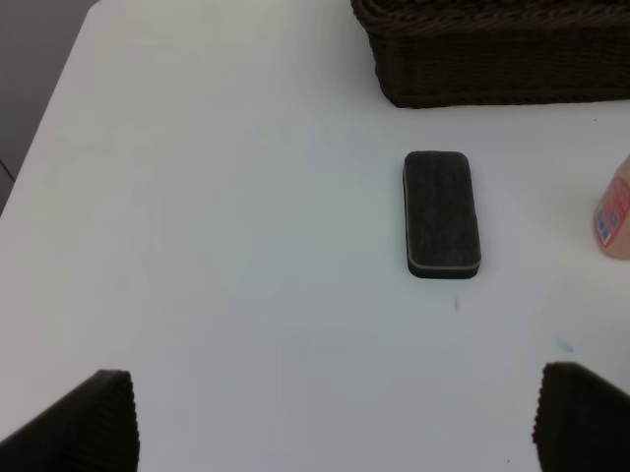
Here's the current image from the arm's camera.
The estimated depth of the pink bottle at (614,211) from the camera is 41 centimeters.
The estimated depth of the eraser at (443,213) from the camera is 44 centimeters.
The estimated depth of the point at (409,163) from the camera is 47 centimeters.
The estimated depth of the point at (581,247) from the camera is 44 centimeters.
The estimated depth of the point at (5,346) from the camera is 40 centimeters.
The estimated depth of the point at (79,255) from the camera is 44 centimeters.
